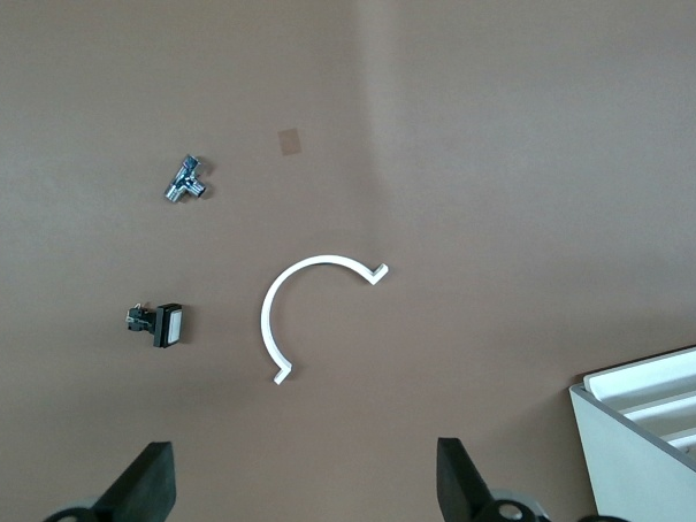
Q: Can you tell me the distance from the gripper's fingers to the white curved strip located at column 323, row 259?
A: 39.3 cm.
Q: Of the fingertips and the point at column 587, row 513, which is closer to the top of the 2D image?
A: The fingertips.
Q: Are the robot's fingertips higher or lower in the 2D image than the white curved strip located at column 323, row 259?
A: Lower.
